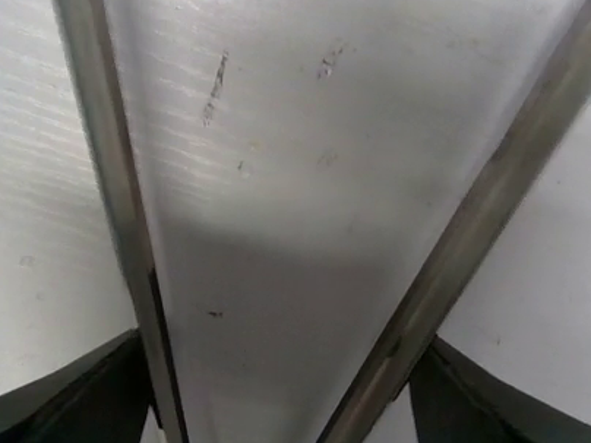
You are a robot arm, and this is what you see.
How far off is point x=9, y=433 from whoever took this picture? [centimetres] ~7.9 centimetres
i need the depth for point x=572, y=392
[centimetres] ~15.3 centimetres
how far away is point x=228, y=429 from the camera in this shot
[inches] ~6.2 inches
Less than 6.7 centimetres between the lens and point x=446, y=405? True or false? false
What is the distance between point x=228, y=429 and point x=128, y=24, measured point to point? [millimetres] ~107 millimetres
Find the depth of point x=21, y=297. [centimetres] ~14.2 centimetres
